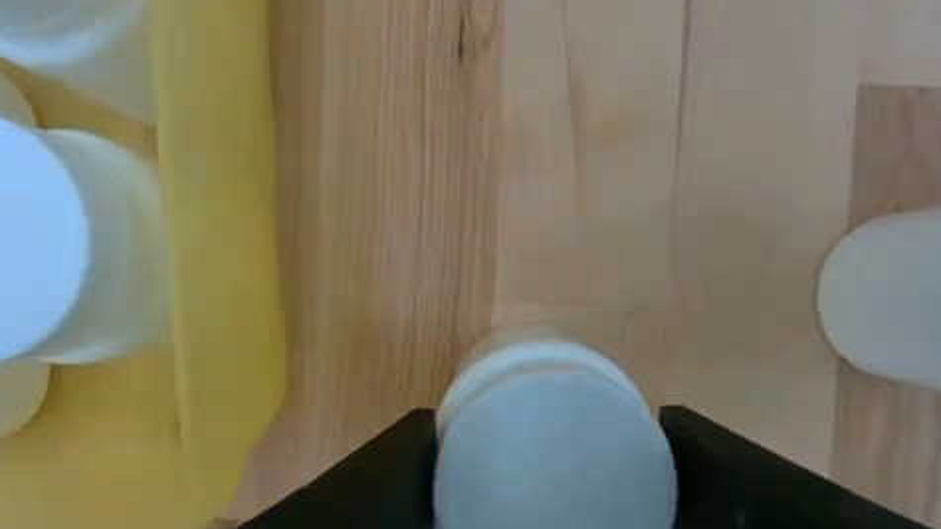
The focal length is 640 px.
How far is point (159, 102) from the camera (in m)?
0.09
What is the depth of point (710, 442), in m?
0.09
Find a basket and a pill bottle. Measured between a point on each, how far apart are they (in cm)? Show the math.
Basket: pixel (224, 260), depth ~ 11.7 cm
Pill bottle: pixel (553, 472), depth ~ 9.0 cm
Gap across the image ~ 6.6 cm
Depth gap = 11.7 - 9.0 = 2.7 cm
Straight-line distance = sqrt(gap across the image**2 + depth gap**2) = sqrt(6.6**2 + 2.7**2) = 7.1 cm
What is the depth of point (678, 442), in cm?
9.5
